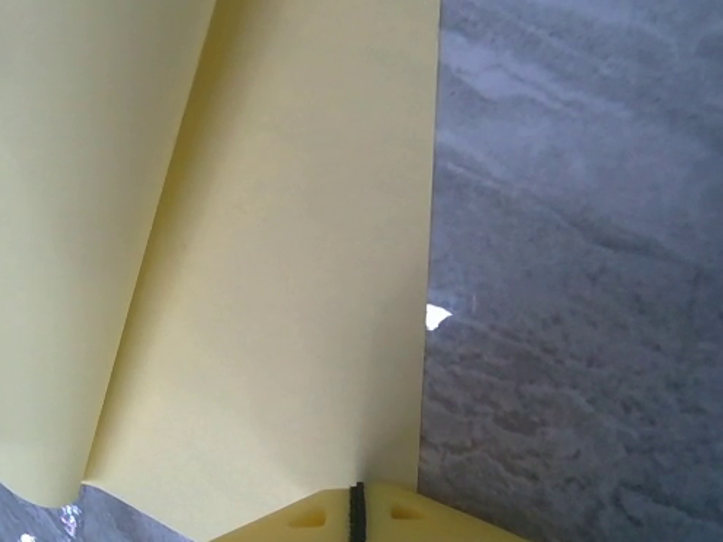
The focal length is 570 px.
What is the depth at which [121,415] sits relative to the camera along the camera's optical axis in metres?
0.12

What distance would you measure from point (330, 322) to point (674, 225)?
47mm

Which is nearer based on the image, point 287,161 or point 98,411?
point 287,161

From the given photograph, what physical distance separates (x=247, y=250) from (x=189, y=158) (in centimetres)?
1.7

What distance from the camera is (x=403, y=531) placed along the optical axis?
0.07 m

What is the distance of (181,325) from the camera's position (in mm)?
103

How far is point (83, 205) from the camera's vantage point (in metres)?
0.08

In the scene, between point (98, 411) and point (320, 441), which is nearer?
point (320, 441)

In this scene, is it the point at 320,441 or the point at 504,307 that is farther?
the point at 320,441

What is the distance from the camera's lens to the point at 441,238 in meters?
0.07

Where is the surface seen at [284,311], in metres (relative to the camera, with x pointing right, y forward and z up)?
(-0.012, 0.090, -0.007)

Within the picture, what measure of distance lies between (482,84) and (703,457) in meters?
0.05

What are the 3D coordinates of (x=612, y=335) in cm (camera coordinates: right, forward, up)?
(2.9, 6.5, -0.7)

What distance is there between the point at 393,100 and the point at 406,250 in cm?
1.9

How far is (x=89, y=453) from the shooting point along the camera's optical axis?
13.3 cm

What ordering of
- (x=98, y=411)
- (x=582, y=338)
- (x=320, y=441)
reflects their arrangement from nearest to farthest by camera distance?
(x=582, y=338), (x=320, y=441), (x=98, y=411)

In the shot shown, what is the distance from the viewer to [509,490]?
0.08 m

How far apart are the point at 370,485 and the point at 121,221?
5.6cm

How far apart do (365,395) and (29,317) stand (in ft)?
0.19

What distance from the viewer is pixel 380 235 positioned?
0.08 m

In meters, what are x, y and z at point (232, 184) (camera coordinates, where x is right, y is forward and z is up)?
(-0.020, 0.088, 0.013)

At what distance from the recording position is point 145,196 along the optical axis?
0.285ft

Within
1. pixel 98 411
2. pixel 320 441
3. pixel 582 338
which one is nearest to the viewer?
pixel 582 338
